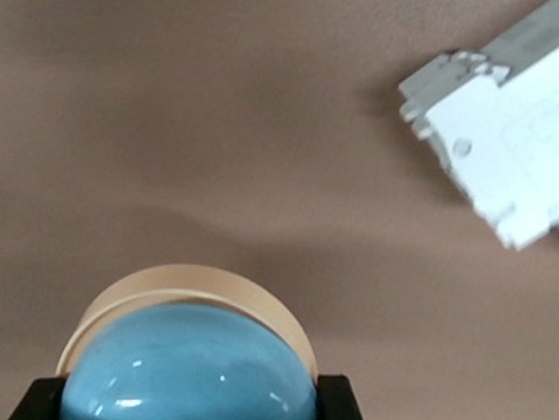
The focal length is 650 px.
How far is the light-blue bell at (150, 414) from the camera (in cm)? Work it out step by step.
Actual span ≈ 5.4 cm
Endpoints: (60, 416), (314, 411)
Apparent span = √((314 − 60)² + (416 − 411)²) = 254 px
Distance from the camera = focal length × actual span / apparent span = 650 × 5.4 / 254 = 13.8 cm
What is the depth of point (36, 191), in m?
0.199
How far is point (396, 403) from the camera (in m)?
0.216
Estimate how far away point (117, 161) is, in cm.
19.5
